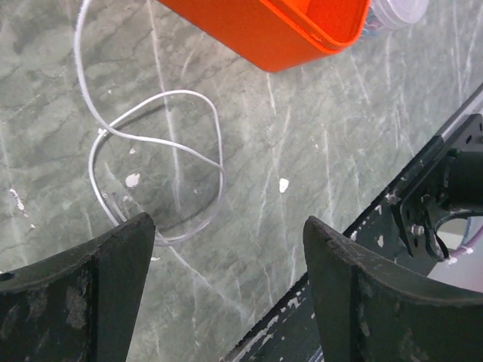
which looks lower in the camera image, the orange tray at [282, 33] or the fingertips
the fingertips
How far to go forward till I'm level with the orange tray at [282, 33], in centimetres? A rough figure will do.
9 centimetres
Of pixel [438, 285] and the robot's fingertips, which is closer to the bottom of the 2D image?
pixel [438, 285]
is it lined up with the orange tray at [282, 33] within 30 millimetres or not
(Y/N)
N
